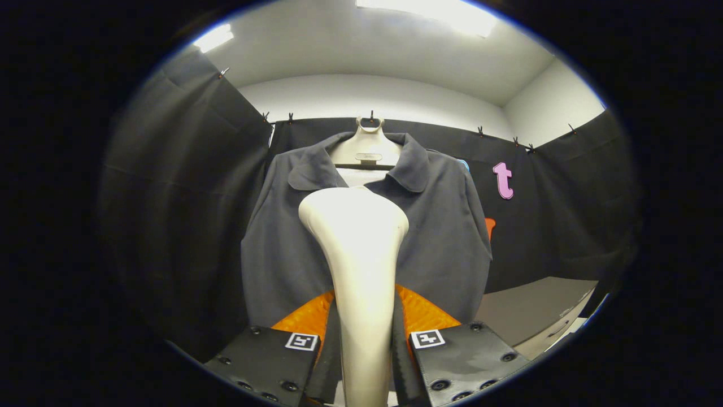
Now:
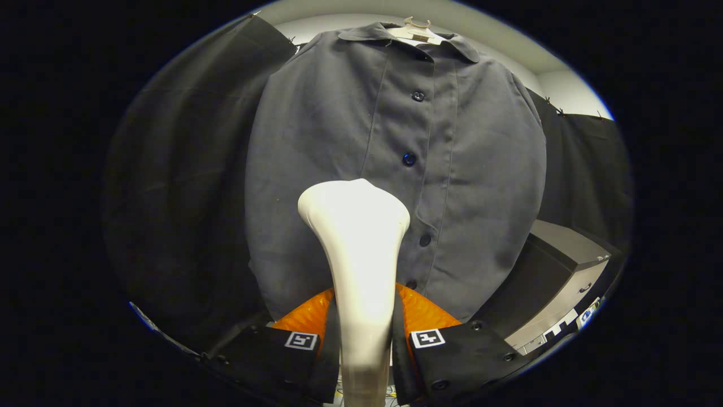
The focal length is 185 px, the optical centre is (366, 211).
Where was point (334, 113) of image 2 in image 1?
[298, 284]
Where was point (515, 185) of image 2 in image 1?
[452, 311]
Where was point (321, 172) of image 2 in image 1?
hidden
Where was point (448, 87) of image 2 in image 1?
hidden
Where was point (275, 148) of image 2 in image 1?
[264, 309]
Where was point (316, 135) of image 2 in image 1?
[290, 301]
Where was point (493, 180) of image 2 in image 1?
hidden
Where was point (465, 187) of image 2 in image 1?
hidden
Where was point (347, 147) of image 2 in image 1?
hidden
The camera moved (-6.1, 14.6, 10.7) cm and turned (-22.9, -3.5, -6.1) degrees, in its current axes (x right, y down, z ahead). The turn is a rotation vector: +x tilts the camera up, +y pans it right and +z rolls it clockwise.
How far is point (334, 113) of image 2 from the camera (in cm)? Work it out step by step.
Match in image 1: (298, 284)
Lens distortion: too large to triangulate
Depth ~ 19.1 cm
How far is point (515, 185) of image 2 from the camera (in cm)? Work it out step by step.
Match in image 1: (452, 311)
Lens distortion: too large to triangulate
Depth ~ 19.6 cm
